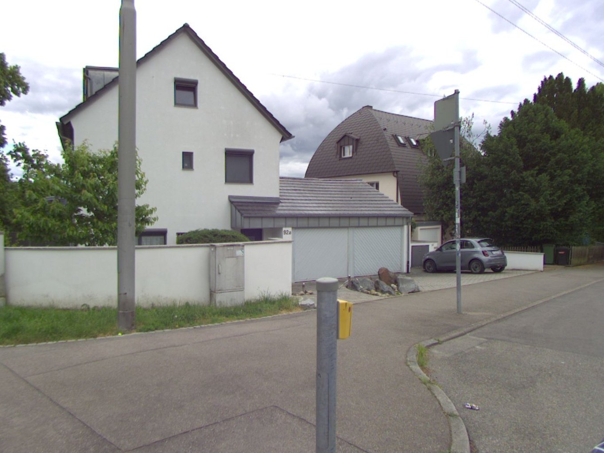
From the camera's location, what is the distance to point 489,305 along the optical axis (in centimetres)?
961

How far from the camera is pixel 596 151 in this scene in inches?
962

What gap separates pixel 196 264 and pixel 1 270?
10.9 feet

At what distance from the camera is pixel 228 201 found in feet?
55.5

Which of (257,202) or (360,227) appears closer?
(257,202)

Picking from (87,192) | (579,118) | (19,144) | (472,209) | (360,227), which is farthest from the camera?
(19,144)

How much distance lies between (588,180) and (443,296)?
18634mm

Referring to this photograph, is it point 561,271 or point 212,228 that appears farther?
point 561,271

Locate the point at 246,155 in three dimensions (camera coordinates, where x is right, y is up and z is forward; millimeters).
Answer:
(-2207, 2725, 17262)

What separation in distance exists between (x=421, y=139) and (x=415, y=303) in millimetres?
20745

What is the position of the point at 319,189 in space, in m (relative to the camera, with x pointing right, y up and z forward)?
(0.79, 1.67, 20.63)

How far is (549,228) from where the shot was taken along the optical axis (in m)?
23.3

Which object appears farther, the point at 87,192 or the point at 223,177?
the point at 223,177

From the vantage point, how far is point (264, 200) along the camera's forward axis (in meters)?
17.5

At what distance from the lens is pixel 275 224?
1666 centimetres

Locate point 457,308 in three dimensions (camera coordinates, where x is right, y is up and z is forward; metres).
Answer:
(3.02, -1.56, 8.96)

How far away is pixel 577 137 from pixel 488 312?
19061 mm

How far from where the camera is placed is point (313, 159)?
118ft

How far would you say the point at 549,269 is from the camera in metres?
20.4

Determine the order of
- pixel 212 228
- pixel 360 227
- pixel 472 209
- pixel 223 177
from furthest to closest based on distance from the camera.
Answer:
pixel 472 209, pixel 360 227, pixel 223 177, pixel 212 228

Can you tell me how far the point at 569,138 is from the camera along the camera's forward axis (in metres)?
23.7

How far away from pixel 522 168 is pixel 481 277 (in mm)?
10643

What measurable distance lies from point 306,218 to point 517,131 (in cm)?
1413
